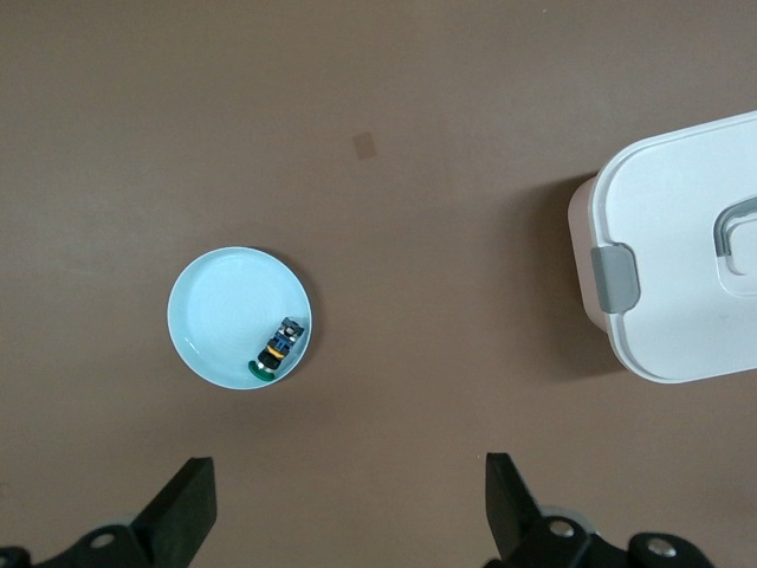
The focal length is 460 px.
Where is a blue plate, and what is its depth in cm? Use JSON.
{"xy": [232, 296], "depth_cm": 59.3}
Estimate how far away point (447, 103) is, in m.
0.558
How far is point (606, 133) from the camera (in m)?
0.558
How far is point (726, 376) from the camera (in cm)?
59.5
